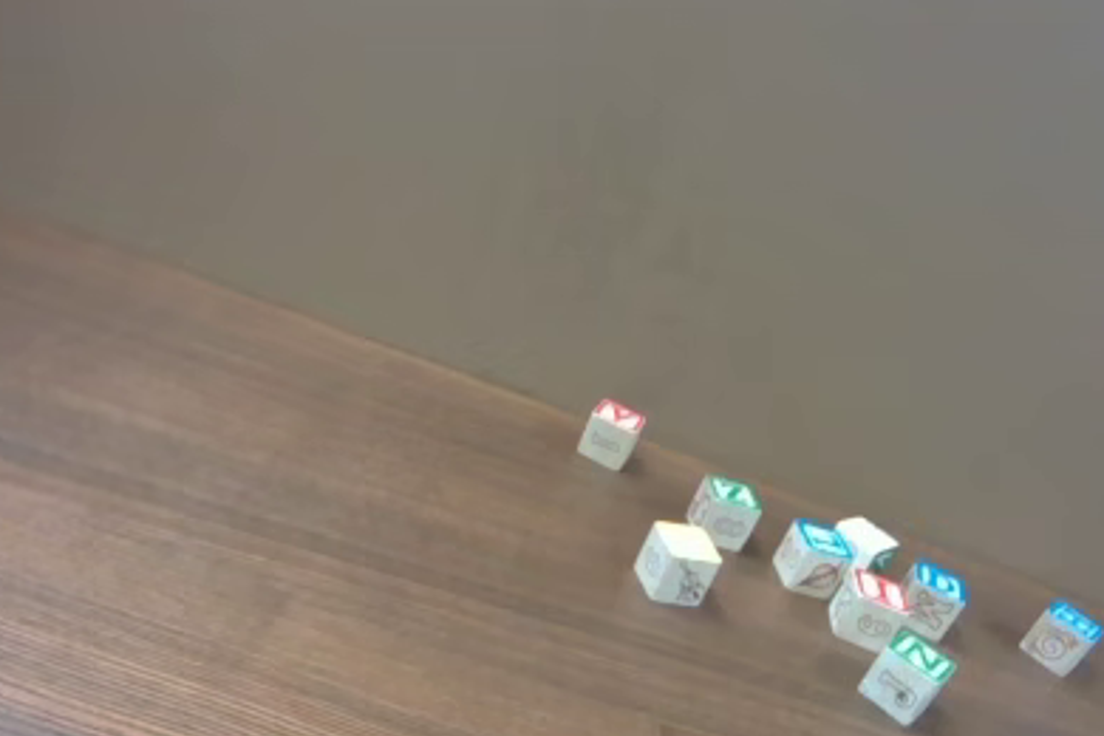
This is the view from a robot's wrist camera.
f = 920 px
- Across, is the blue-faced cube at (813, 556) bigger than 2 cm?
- yes
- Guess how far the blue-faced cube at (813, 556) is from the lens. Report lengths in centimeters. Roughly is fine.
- 51 cm
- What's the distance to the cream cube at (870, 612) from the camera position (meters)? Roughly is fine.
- 0.49 m
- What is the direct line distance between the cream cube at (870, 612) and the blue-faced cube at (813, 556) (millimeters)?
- 45 mm
